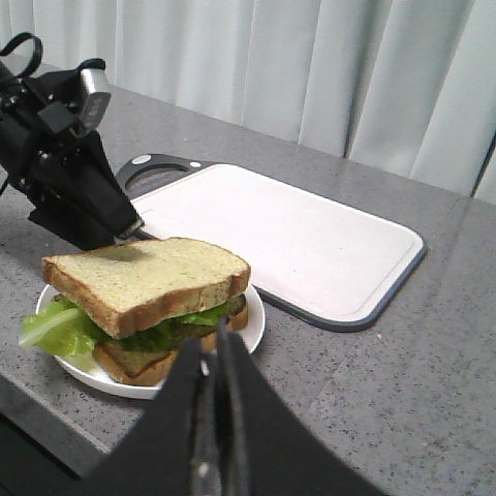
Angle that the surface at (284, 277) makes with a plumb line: 89°
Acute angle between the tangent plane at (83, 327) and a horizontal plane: 57°
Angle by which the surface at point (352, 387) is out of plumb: 90°
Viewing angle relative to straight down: 59°
